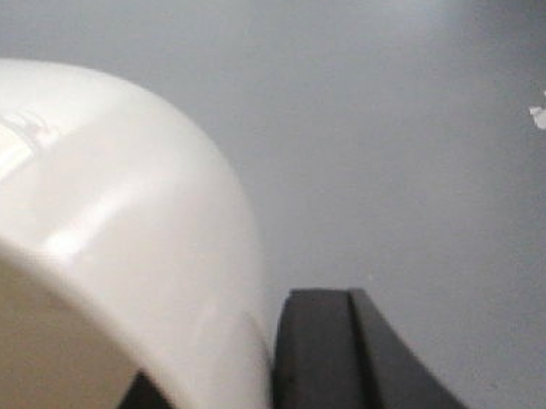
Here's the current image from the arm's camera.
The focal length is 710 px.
<question>does the spot at <35, 244> exceed 2 in in distance from the camera</question>
<answer>Yes.</answer>
<question>Range to the spot at pixel <157, 215>?</question>
<answer>The spot at pixel <157, 215> sits about 3.8 in away.</answer>
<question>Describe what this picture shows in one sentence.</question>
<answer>A close-up view shows a glossy white curved object on the left and a dark gripper finger at the bottom, against a plain grey surface with a small whitish patch near the right edge.</answer>
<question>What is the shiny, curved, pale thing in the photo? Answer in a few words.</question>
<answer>A glossy white rounded object</answer>
<question>Length of the straight line joining the spot at pixel <157, 178> and the spot at pixel <296, 320>?</question>
<answer>Roughly 1.2 in.</answer>
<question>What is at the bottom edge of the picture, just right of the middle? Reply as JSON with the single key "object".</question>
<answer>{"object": "dark gripper finger"}</answer>
